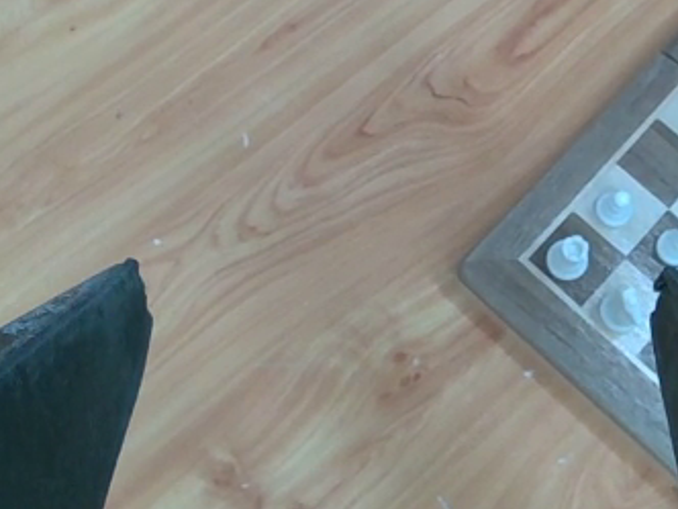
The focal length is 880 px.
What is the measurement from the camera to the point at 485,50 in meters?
0.433

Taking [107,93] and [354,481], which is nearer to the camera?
[354,481]

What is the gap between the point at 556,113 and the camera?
42.3cm

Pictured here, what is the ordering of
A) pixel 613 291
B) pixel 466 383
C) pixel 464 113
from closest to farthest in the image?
pixel 613 291
pixel 466 383
pixel 464 113

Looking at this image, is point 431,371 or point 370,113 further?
point 370,113

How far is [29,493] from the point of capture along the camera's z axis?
0.106 meters

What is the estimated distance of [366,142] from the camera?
0.429m

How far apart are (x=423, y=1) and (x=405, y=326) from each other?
0.165 m

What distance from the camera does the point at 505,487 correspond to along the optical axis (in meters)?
0.390

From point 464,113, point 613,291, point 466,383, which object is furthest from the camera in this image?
point 464,113

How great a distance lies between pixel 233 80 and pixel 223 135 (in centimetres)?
2.9

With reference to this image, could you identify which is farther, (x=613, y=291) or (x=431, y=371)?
(x=431, y=371)

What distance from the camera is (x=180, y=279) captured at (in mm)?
423

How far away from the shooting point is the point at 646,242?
1.247ft

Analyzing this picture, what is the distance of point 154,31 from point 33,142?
0.081 metres

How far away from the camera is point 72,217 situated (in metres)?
0.435

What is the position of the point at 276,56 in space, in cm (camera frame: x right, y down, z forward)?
(-3.1, -10.0, 44.3)

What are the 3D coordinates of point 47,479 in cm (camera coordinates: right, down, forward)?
(-3.5, 2.7, 11.2)

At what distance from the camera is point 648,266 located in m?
0.378

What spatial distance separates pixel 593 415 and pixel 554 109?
14.6cm

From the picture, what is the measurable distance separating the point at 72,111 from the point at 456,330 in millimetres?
218

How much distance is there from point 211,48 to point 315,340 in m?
0.157

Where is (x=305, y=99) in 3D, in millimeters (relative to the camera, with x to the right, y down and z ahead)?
(-16, -77, 436)
